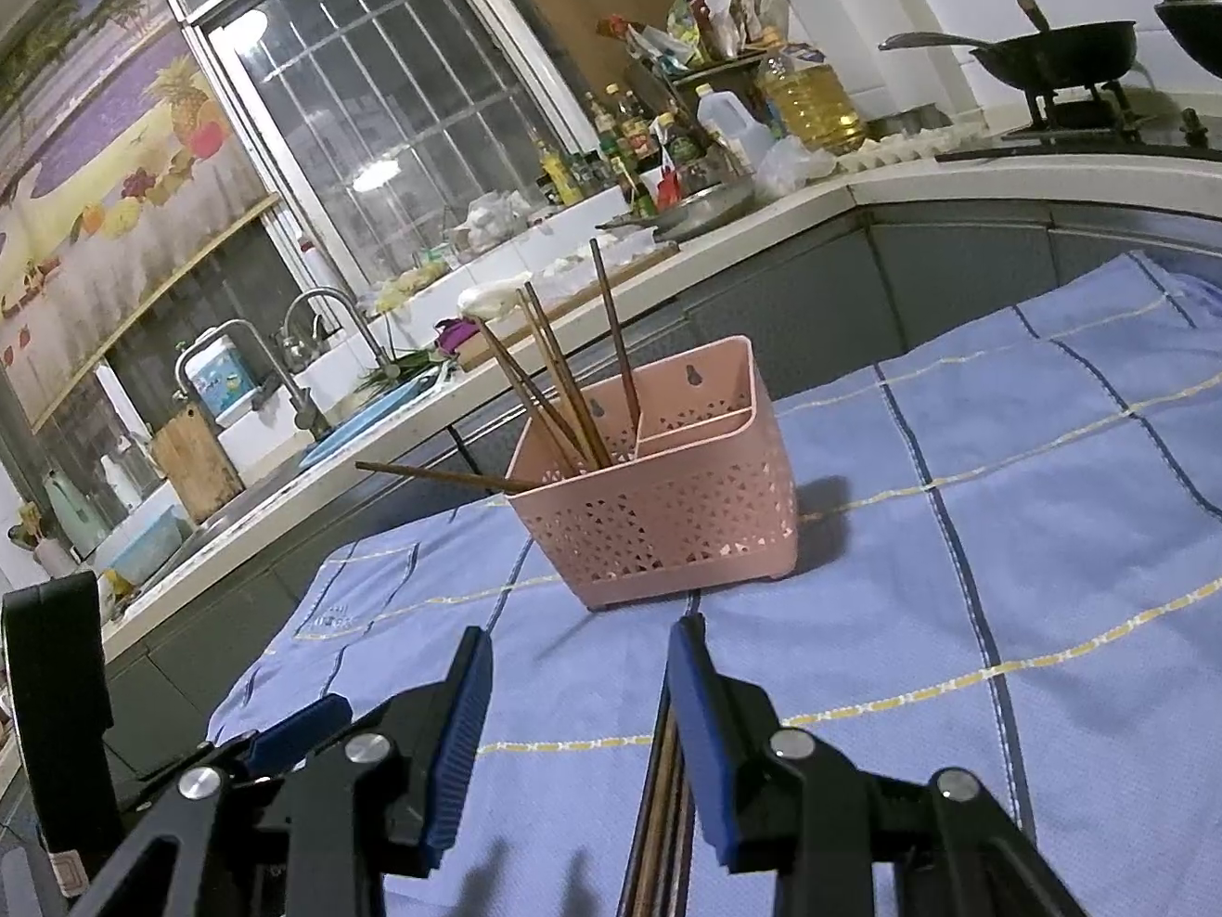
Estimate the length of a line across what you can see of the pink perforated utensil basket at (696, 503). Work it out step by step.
True span ≈ 14.9 cm
Edges: (617, 378), (683, 590)
Span in pixels = sqrt((683 - 617)^2 + (590 - 378)^2) = 222 px
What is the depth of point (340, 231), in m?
1.275
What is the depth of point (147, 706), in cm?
87.4
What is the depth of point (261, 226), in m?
1.143
